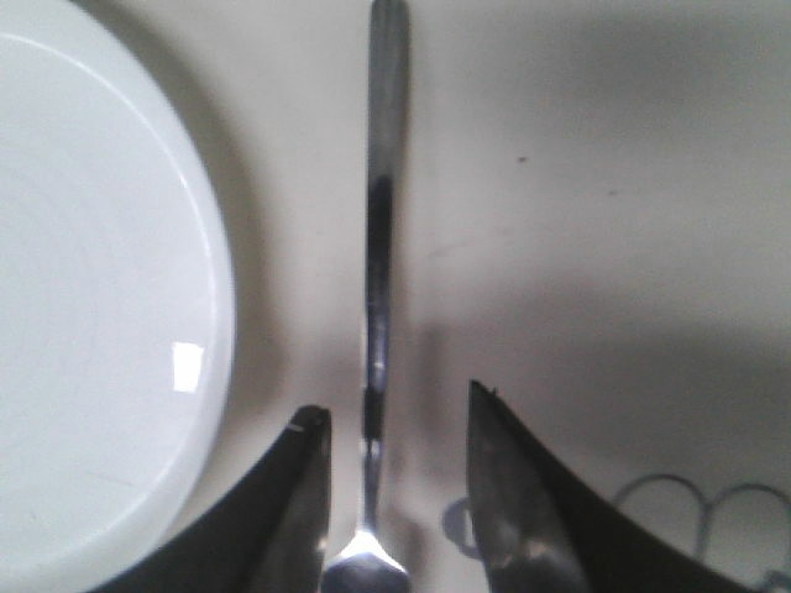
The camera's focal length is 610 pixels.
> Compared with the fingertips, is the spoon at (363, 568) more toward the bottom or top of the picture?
The spoon at (363, 568) is closer to the bottom edge than the fingertips.
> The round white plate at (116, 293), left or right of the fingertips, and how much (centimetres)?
Something like 8.0 centimetres to the left.
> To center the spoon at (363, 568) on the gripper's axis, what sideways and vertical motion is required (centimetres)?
You'd move 1.0 centimetres to the left and 5.2 centimetres down.
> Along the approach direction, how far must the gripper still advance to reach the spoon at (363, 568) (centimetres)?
About 2.2 centimetres along the axis.
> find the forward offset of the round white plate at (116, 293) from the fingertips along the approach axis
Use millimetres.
60 millimetres ahead.
